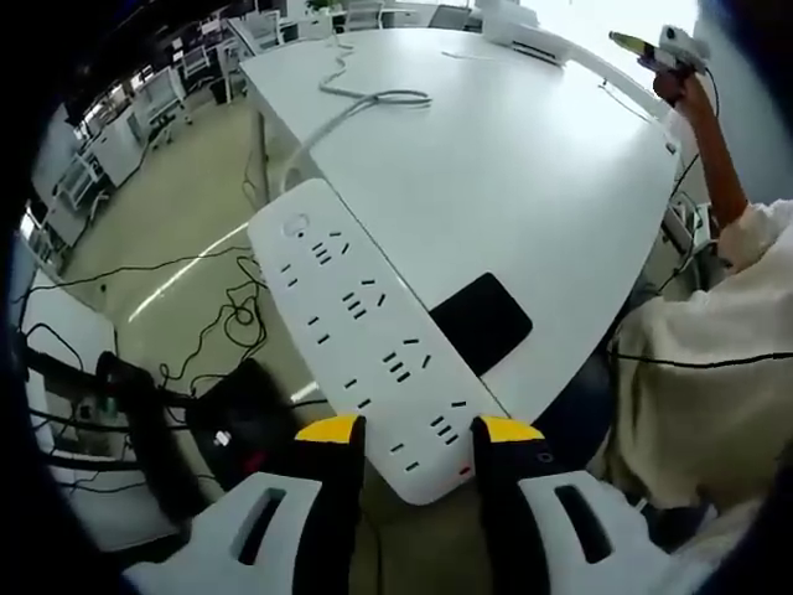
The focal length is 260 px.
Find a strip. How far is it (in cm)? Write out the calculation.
Location: (359, 335)
Opposite edges: (317, 382), (418, 302)
Span in pixels = √((418 − 317)² + (382 − 302)²) = 129 px
Real span ≈ 7.1 cm
Distance from the camera = focal length × real span ÷ span in pixels = 260 × 7.1 ÷ 129 = 14.3 cm
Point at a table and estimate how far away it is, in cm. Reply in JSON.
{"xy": [521, 161], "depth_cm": 23.6}
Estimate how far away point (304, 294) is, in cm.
14.6
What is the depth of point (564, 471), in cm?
5.7
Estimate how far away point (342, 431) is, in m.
0.087
